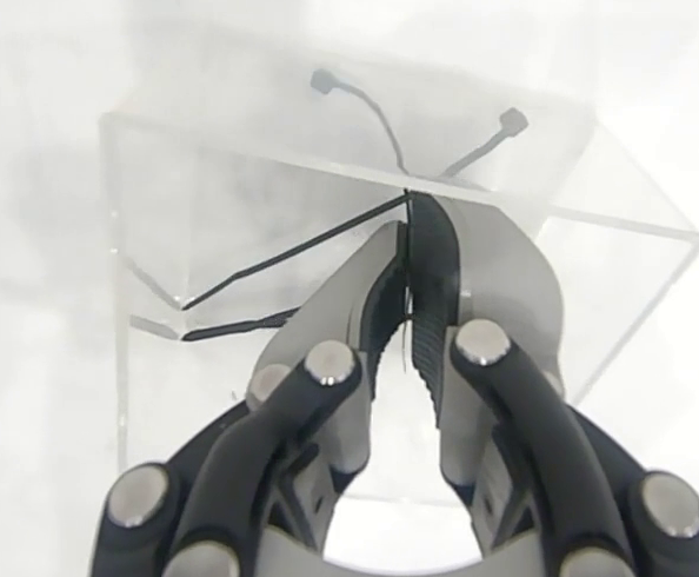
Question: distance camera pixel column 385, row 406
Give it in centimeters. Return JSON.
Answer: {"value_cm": 18.7}

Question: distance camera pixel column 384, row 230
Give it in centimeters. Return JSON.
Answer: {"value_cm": 12.0}

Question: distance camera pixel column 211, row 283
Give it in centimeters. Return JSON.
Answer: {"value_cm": 14.6}

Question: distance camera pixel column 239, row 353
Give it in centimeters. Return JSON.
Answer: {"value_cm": 16.7}

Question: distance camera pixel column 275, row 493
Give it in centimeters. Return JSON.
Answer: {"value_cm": 7.7}

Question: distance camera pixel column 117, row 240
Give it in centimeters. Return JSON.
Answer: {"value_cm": 13.7}

